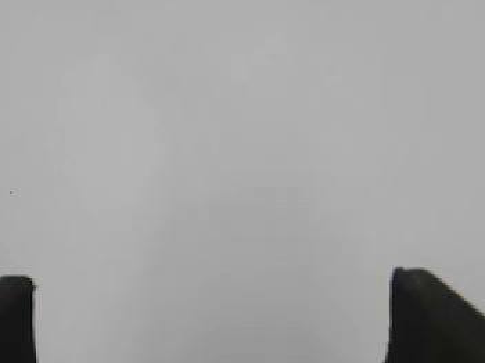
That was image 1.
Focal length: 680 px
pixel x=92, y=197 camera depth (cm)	39.1
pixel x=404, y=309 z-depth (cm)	11.2
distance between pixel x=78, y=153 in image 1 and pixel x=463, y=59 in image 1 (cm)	28.4
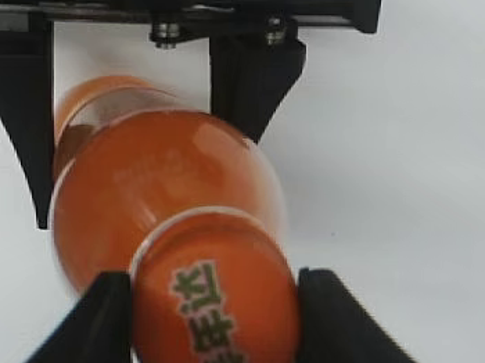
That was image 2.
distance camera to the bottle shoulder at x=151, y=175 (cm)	13.8
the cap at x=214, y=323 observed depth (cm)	10.5
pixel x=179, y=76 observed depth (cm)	34.6
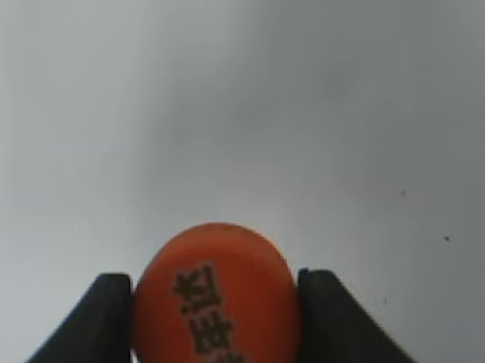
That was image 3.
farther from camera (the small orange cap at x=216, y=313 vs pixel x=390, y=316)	pixel x=390, y=316
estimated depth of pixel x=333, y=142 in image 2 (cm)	37.4
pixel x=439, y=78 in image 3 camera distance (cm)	15.2
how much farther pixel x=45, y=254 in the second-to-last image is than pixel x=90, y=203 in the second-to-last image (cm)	20.3
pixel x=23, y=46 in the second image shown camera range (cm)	19.9
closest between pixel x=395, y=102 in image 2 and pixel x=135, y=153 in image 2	pixel x=135, y=153 in image 2
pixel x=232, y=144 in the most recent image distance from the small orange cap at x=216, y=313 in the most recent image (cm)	5.9
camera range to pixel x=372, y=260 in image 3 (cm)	15.8
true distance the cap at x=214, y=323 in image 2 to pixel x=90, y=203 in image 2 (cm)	4.8
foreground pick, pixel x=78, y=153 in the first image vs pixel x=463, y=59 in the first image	pixel x=78, y=153 in the first image
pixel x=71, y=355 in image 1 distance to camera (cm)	33.5
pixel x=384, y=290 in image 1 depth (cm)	37.8
